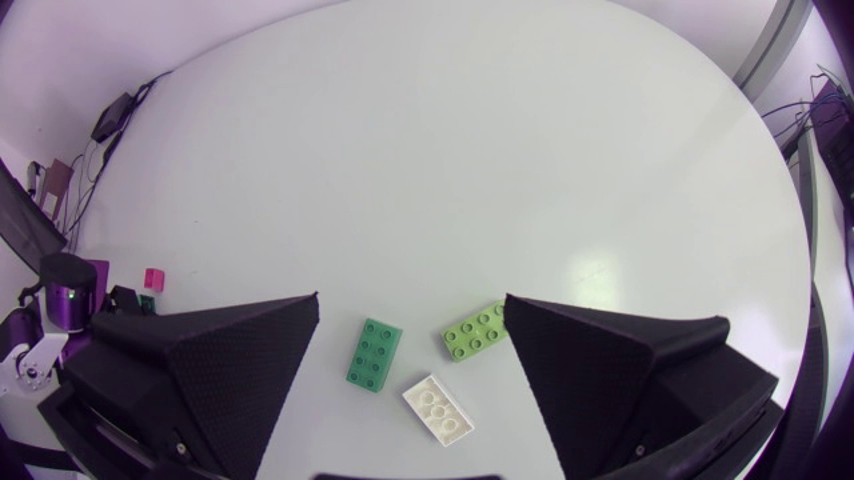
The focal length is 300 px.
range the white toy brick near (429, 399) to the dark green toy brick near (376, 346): 66 mm.
